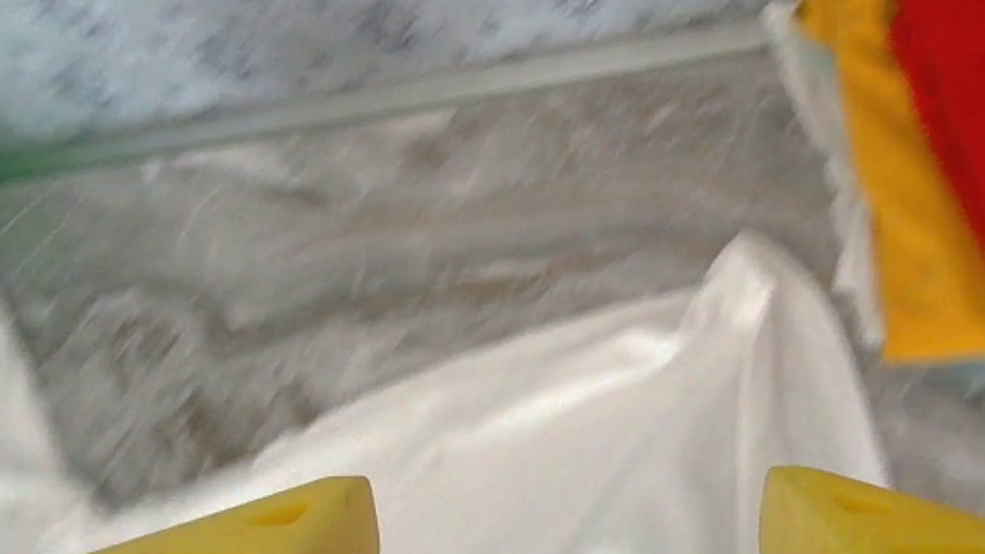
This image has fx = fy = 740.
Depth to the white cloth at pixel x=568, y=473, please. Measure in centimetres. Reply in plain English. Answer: Close to 33.6 centimetres.
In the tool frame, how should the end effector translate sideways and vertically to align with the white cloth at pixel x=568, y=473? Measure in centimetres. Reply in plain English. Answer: Move the gripper 0.3 centimetres to the right and 17.3 centimetres down.
